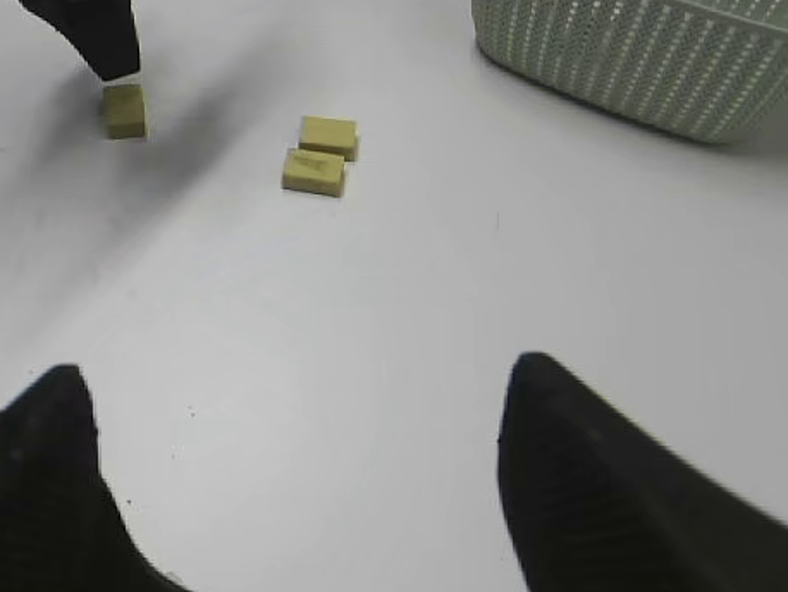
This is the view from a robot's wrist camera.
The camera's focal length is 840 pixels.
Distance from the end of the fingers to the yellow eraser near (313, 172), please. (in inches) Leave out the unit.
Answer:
12.9
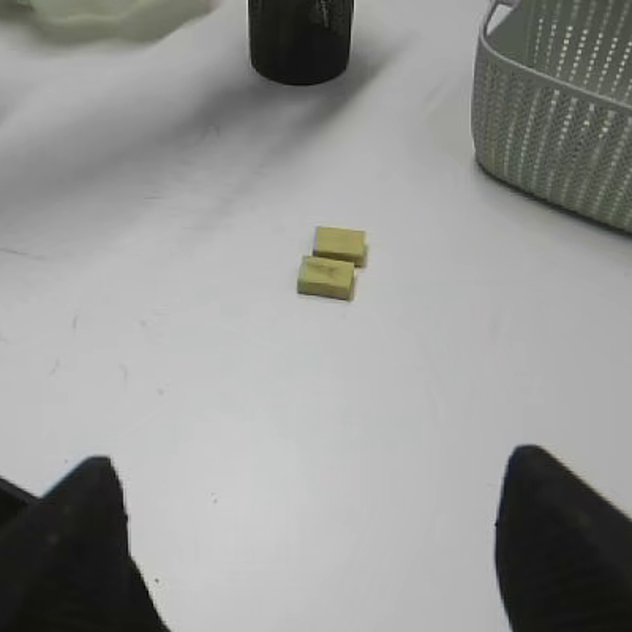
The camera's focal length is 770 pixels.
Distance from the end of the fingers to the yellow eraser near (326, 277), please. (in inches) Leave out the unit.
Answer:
13.0
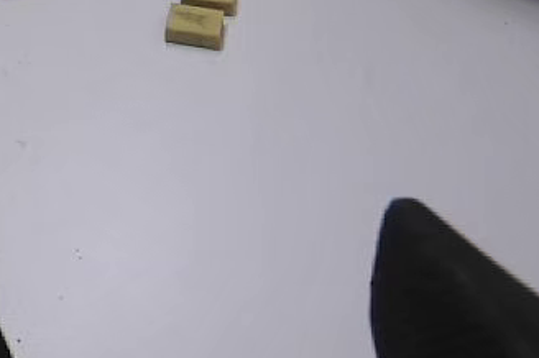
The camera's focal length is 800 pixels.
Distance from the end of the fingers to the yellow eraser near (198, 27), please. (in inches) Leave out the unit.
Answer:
12.9
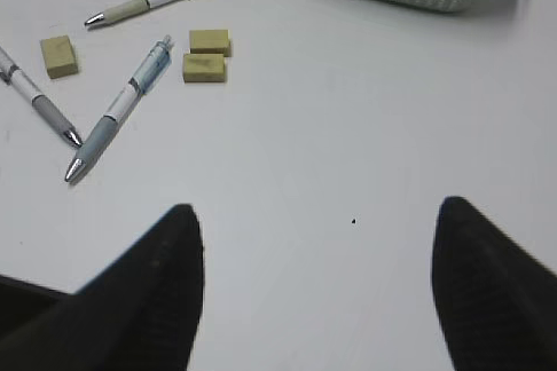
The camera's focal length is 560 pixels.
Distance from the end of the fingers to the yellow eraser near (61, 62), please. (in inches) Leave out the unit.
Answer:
14.4
